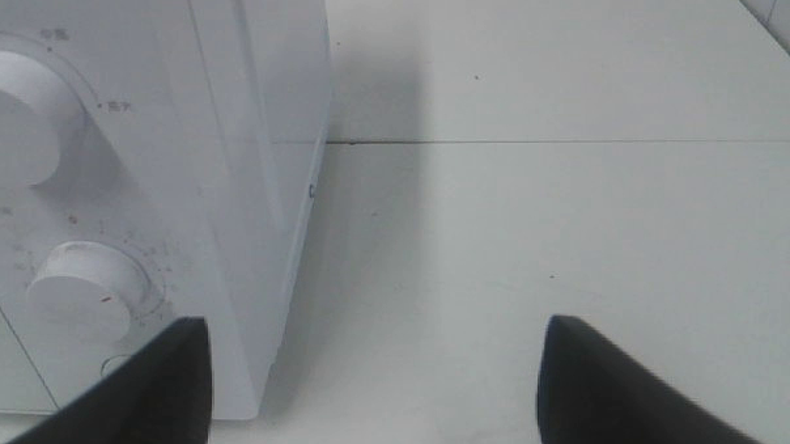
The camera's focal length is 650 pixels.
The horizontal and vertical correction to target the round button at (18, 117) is 4 in to the left and 1 in up.
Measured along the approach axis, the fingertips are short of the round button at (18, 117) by 3 in.
